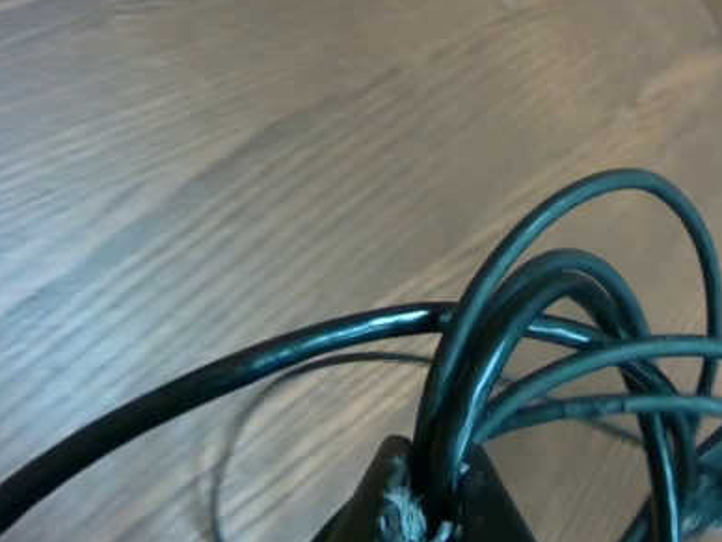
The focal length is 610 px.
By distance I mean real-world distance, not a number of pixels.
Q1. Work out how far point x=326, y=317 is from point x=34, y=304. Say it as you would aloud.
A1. one hundred thirty-five millimetres

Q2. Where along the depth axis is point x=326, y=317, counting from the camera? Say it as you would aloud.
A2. three hundred thirty-eight millimetres

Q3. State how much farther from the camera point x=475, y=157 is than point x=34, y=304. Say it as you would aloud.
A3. one hundred forty-six millimetres

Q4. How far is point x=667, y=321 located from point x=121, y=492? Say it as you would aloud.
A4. four hundred nineteen millimetres

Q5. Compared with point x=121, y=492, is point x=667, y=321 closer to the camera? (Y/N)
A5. N

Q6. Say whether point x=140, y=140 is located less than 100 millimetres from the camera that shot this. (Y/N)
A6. N

